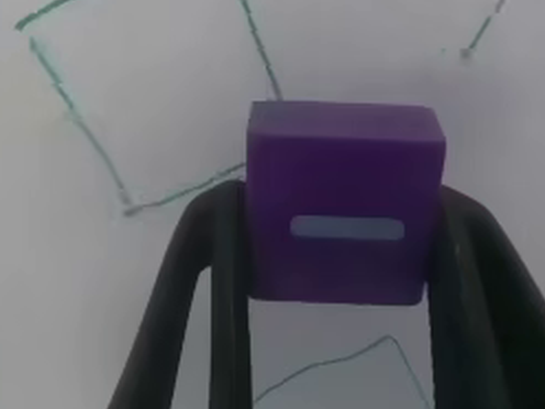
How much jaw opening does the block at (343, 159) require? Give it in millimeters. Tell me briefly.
The width across the block at (343, 159) works out to 29 millimetres.
